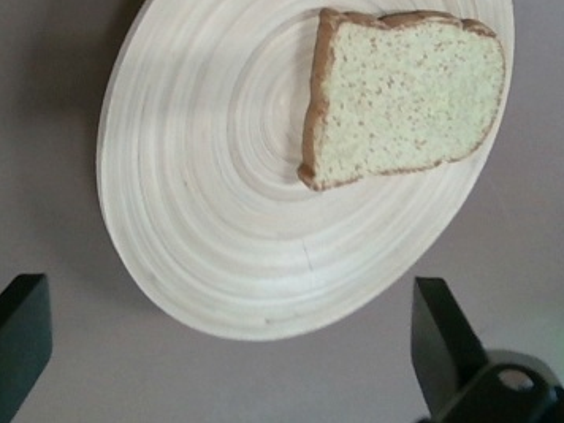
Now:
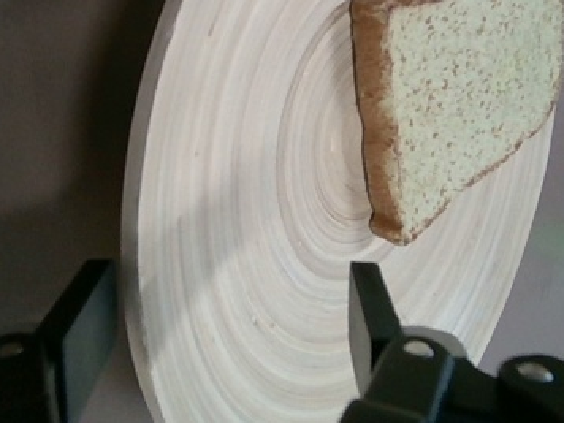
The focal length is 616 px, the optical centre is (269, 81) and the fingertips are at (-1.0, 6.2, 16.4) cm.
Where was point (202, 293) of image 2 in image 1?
[153, 130]
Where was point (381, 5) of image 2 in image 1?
[336, 16]
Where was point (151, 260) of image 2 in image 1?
[128, 75]
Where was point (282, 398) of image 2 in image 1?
[187, 239]
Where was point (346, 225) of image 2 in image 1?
[277, 161]
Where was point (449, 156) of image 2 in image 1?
[369, 143]
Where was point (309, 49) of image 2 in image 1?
[280, 29]
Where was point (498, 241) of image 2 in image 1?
[406, 234]
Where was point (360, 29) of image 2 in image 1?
[322, 29]
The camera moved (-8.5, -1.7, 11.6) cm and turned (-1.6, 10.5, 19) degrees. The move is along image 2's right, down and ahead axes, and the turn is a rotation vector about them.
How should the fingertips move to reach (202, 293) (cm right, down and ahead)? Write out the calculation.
Match in image 1: (153, 130)
Lens distortion: small
With the camera's turn undone = (153, 130) rotated by (1.6, -10.5, -19) degrees = (54, 171)
Shift in x = 54 - 202 = -148 px
Pixels from centre = 54 - 269 = -215 px
Depth = (focal length * move right - pixels from centre * move ahead) / shift = (616 * (-8.5) - (-215) * 11.6) / (-148) = (-5236 - (-2494)) / (-148) = -2742 / (-148) = 18.5 cm
Right of the camera = (x - centre x) * depth / focal length = (202 - 269) * 18.5 / 616 = -2.0 cm
Down from the camera = (y - centre y) * depth / focal length = (293 - 81) * 18.5 / 616 = 6.4 cm
From the fingertips = (right, down, depth) - fingertips = (-2.0, 6.4, 18.5) - (-1.0, 6.2, 16.4) = (-1.0, 0.2, 2.1) cm
If I closed now, would that point be between the fingertips? no
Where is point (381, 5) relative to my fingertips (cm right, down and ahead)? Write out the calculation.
Match in image 1: (336, 16)
Lens distortion: small
With the camera's turn undone = (336, 16) rotated by (1.6, -10.5, -19) degrees = (197, -1)
Shift in x = 197 - 381 = -184 px
Pixels from centre = 197 - 269 = -72 px
Depth = (focal length * move right - pixels from centre * move ahead) / shift = (616 * (-8.5) - (-72) * 11.6) / (-184) = (-5236 - (-835.2)) / (-184) = -4400.8 / (-184) = 23.9 cm
Right of the camera = (x - centre x) * depth / focal length = (381 - 269) * 23.9 / 616 = 4.3 cm
Down from the camera = (y - centre y) * depth / focal length = (5 - 81) * 23.9 / 616 = -2.9 cm
From the fingertips = (right, down, depth) - fingertips = (4.3, -2.9, 23.9) - (-1.0, 6.2, 16.4) = (5.3, -9.1, 7.5) cm
If I closed now, would that point be between the fingertips? no
